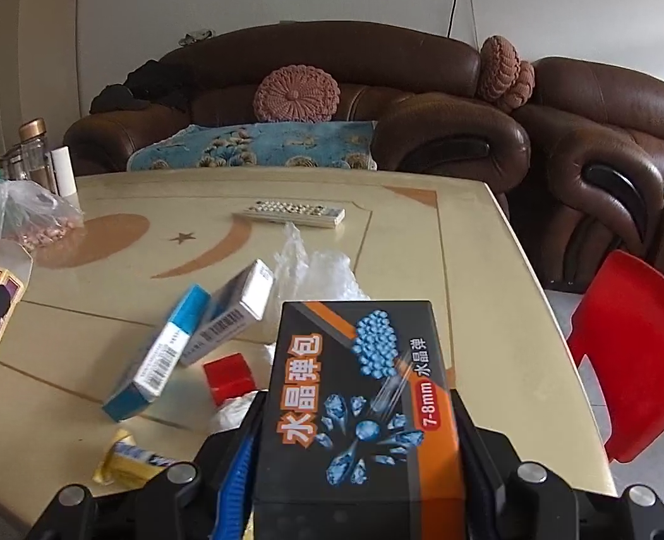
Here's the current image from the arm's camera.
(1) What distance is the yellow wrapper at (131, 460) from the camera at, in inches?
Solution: 7.3 in
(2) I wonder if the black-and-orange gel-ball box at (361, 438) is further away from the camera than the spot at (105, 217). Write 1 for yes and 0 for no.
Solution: 0
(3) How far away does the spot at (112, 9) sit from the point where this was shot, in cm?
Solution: 185.1 cm
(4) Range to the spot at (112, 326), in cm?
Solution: 34.2 cm
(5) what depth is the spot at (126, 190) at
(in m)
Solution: 0.750 m
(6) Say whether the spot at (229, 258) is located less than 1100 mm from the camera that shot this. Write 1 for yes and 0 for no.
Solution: 1
